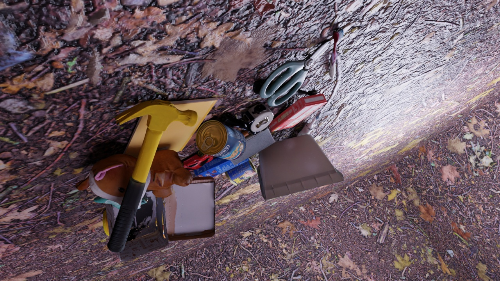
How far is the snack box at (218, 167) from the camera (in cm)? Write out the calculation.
Opposite edges: (193, 171), (249, 159)
Real size ~ 16.4 cm
Size in pixels = sqrt((249 - 193)**2 + (171 - 159)**2) = 57 px
Focal length ~ 360 px
Distance = focal length * real size / size in pixels = 360 * 16.4 / 57 = 103.6 cm
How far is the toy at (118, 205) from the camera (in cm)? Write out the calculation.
Opposite edges: (94, 202), (147, 202)
Real size ~ 11.4 cm
Size in pixels = 147 - 94 = 53 px
Distance = focal length * real size / size in pixels = 360 * 11.4 / 53 = 77.4 cm
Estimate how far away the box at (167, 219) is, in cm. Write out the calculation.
Opposite edges: (109, 232), (215, 201)
Real size ~ 28.2 cm
Size in pixels = sqrt((215 - 109)**2 + (232 - 201)**2) = 110 px
Distance = focal length * real size / size in pixels = 360 * 28.2 / 110 = 92.3 cm
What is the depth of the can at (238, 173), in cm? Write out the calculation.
Opposite edges: (228, 179), (253, 165)
Real size ~ 9.1 cm
Size in pixels = sqrt((253 - 228)**2 + (179 - 165)**2) = 29 px
Distance = focal length * real size / size in pixels = 360 * 9.1 / 29 = 113.0 cm
